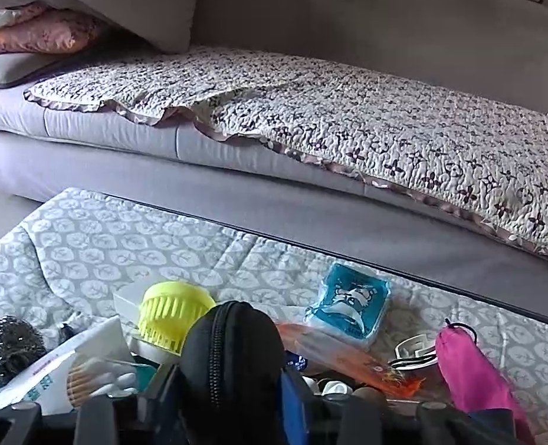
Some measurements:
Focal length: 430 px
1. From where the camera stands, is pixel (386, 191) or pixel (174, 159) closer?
pixel (386, 191)
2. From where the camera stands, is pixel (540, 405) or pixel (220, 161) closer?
pixel (540, 405)
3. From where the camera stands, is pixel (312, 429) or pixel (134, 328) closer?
pixel (312, 429)
